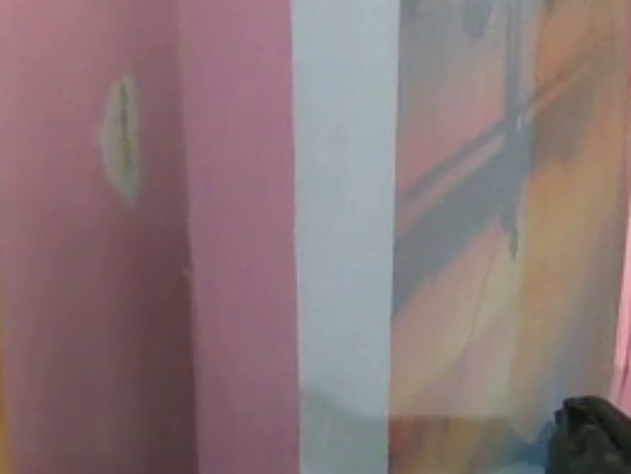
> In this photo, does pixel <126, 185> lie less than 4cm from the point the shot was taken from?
No.
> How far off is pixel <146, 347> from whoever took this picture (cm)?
7.8cm.
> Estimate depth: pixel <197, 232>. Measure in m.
0.075m.
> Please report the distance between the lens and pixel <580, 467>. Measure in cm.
9.3cm.
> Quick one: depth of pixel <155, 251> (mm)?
75mm.
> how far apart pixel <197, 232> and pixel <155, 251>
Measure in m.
0.004m.
